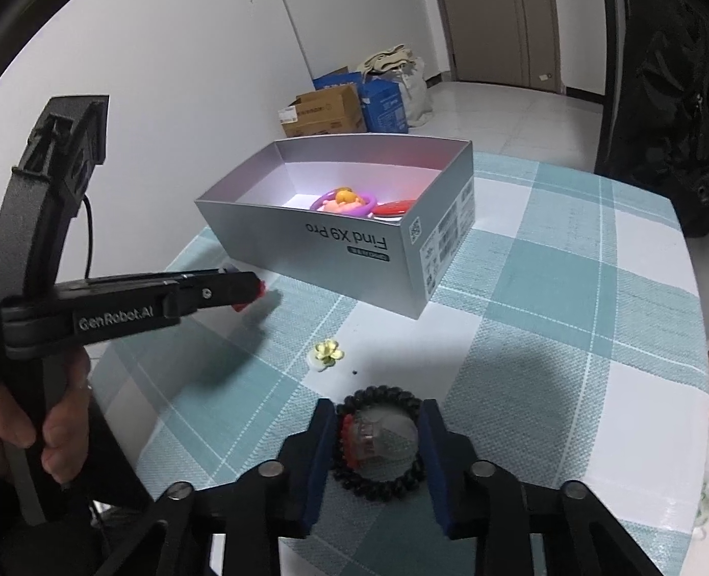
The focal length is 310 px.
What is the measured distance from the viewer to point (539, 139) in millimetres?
1114

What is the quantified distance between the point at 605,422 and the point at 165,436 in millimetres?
243

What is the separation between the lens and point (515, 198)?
0.714 ft

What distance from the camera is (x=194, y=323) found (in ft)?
0.71

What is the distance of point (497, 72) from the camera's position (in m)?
1.75

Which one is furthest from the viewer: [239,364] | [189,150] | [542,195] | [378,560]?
[189,150]

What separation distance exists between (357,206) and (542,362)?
0.16m

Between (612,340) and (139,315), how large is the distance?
8.55 inches

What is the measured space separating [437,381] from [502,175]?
20.2cm

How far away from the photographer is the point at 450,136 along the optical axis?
1264 millimetres

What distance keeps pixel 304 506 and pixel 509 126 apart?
164.2cm

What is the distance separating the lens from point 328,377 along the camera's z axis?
15.7 cm

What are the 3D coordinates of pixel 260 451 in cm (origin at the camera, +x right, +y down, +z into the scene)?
(-4.9, 8.0, 13.7)

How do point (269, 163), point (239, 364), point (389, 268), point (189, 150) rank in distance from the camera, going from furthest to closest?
point (189, 150), point (269, 163), point (239, 364), point (389, 268)

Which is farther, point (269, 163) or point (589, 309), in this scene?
point (269, 163)

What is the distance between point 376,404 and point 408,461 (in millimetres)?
30

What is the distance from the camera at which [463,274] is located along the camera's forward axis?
179 mm

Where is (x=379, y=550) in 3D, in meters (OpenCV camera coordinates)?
(0.008, 0.103, 0.093)

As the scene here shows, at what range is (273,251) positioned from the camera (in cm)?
20.4

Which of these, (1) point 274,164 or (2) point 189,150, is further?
(2) point 189,150

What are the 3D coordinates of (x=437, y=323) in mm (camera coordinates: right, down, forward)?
(44, 18, 161)

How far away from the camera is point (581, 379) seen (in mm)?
115

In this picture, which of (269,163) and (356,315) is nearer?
(356,315)
